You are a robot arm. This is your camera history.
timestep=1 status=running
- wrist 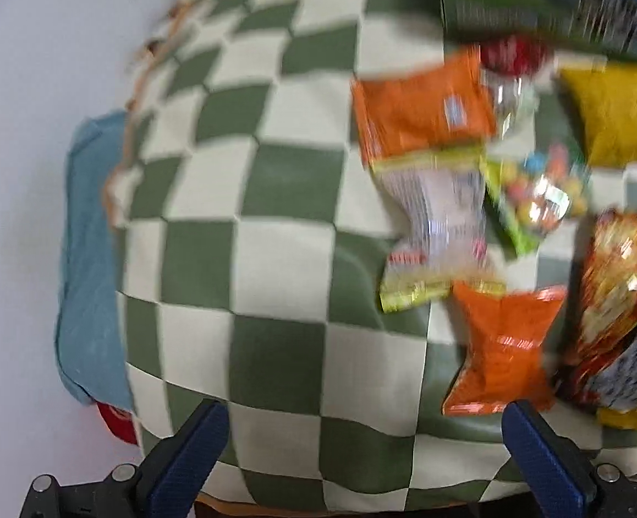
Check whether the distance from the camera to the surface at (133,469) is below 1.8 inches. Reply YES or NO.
NO
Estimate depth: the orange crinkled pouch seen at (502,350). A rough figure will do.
7 inches.
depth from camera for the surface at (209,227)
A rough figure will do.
It's 11 inches away.
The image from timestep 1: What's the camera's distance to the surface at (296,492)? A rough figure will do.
About 11 inches from the camera.
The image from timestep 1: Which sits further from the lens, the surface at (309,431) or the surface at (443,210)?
The farther one is the surface at (309,431).
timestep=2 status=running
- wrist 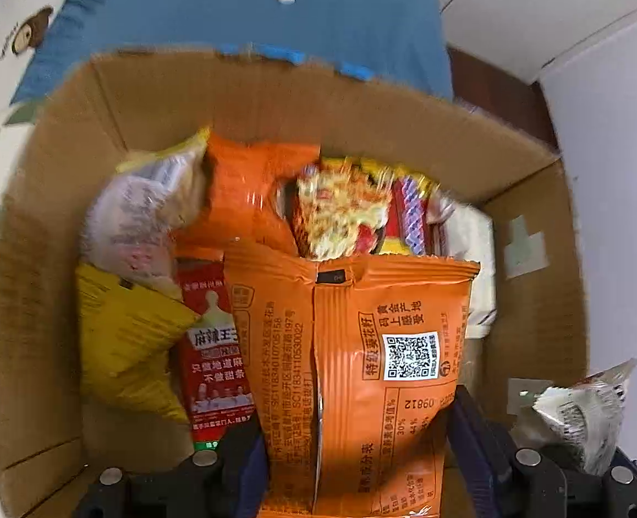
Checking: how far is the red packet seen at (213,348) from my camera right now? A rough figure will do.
Estimated at 8 inches.
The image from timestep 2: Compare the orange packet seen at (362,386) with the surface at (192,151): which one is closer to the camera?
Going with the orange packet seen at (362,386).
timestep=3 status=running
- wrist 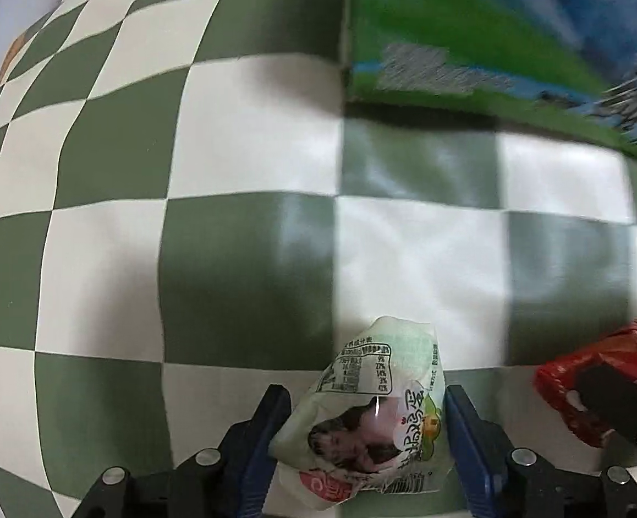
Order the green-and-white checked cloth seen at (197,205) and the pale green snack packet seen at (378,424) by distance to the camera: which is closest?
The pale green snack packet, I think.
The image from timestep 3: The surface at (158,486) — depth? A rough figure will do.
I'd estimate 3 inches.
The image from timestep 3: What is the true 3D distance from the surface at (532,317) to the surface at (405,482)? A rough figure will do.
Straight line: 4 inches.
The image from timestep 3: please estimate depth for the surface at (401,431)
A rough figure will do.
Roughly 3 inches from the viewpoint.
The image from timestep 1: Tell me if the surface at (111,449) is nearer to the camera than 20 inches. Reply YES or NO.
NO
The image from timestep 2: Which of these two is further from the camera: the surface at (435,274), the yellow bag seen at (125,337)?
The yellow bag seen at (125,337), I'd say.
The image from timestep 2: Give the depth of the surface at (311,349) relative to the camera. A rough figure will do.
Estimated at 4 inches.
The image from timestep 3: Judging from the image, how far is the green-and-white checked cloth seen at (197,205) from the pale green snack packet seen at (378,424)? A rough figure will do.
I get 5 inches.
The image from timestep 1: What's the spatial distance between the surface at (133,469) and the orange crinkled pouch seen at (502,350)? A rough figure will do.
Looks like 8 inches.
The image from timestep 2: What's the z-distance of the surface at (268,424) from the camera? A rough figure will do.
Close to 4 inches.
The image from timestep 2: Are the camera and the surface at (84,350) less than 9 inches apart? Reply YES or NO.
YES
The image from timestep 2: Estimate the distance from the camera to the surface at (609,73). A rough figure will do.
Maybe 40 inches.
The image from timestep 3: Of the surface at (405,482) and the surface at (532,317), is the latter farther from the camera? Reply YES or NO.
YES
